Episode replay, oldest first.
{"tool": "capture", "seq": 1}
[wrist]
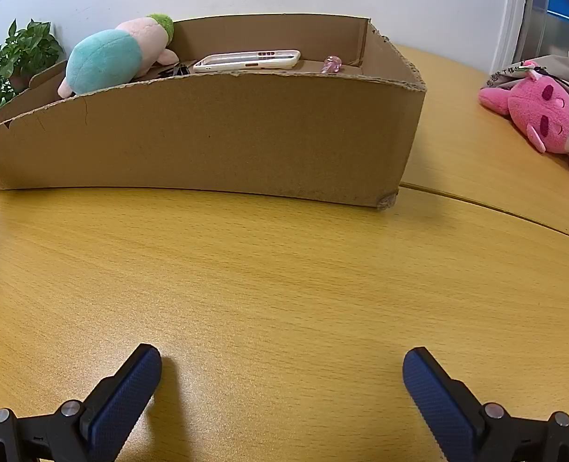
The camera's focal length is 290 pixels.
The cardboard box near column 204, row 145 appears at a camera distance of 143 mm.
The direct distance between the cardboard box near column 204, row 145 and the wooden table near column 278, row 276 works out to 78 mm.
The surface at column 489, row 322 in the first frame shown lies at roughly 113 mm from the camera.
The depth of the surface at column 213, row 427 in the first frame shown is 85 mm.
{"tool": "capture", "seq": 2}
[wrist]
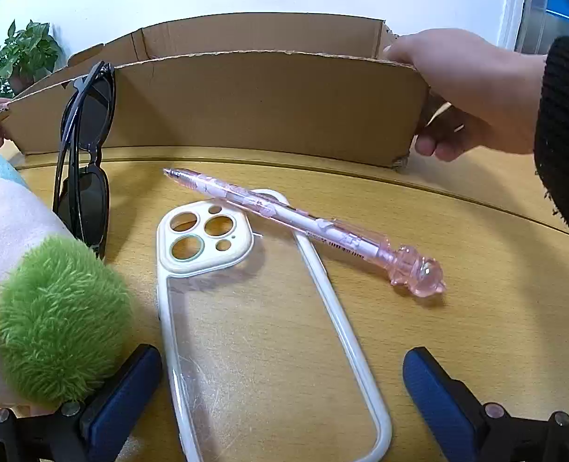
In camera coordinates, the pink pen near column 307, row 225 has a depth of 140 mm.
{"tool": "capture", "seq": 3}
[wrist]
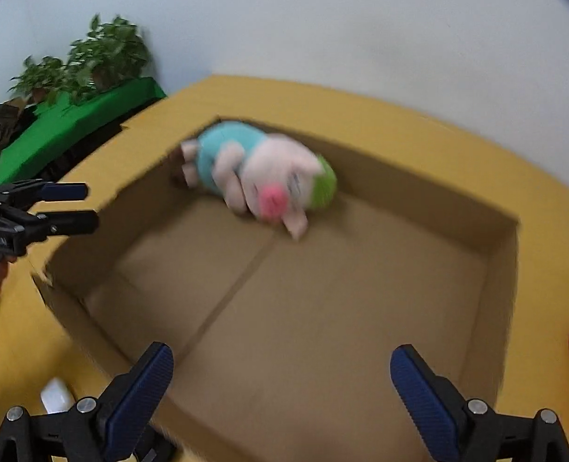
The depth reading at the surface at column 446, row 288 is 285 mm.
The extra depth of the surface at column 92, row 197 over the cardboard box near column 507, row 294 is 223 mm.
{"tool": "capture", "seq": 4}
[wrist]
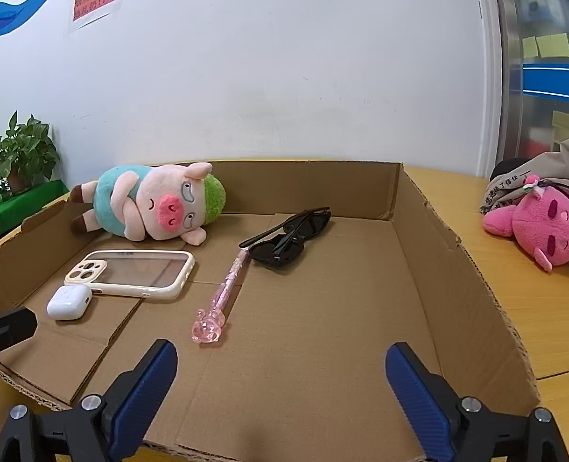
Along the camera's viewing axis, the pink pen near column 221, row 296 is 233 mm out.
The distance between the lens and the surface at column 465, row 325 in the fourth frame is 148 mm.
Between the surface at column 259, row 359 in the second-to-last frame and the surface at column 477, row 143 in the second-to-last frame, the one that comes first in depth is the surface at column 259, row 359 in the second-to-last frame.
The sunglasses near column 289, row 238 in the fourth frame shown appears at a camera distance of 302 mm.
